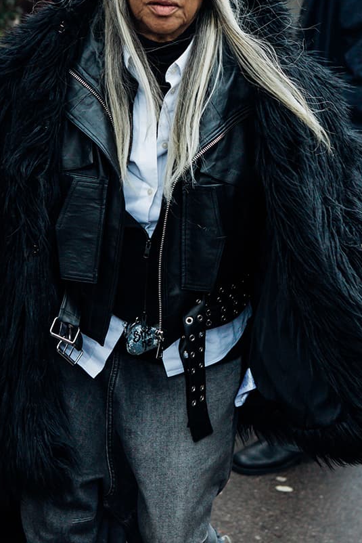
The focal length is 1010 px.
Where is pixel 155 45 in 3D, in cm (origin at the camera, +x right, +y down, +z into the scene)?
(-6, -50, 225)

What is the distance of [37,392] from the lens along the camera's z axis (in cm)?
222

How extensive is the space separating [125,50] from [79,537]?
1.09 metres

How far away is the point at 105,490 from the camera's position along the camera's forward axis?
2321 mm

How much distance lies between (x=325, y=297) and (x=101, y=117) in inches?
24.5

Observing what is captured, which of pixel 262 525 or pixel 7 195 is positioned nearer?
pixel 7 195

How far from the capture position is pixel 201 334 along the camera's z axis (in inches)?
87.7

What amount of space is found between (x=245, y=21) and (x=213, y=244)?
20.2 inches

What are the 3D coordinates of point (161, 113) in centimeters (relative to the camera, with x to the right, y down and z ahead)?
(-4, -35, 221)

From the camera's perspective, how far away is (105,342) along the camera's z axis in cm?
224

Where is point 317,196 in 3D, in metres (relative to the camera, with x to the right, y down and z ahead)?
(0.30, -0.16, 2.19)

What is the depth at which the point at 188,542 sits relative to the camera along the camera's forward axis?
7.35 feet

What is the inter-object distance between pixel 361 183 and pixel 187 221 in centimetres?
44

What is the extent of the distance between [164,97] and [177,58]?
3.7 inches

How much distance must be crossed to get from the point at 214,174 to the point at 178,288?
258mm

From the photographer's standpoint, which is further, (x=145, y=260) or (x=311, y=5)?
(x=311, y=5)

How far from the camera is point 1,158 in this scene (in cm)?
220

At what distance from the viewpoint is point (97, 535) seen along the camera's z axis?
2.37 m

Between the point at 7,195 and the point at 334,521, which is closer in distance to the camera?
the point at 7,195

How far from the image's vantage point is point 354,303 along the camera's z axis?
7.22 ft

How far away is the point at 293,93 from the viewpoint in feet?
7.16
